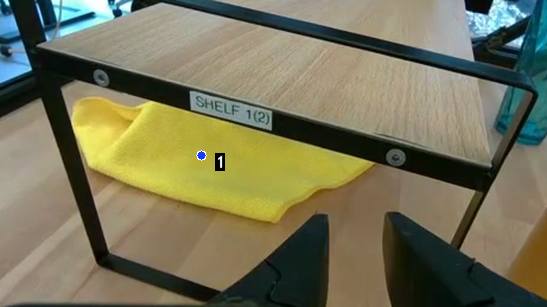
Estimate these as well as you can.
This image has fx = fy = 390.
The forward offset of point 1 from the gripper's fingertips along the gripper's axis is 8 in.
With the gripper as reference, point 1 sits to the left.
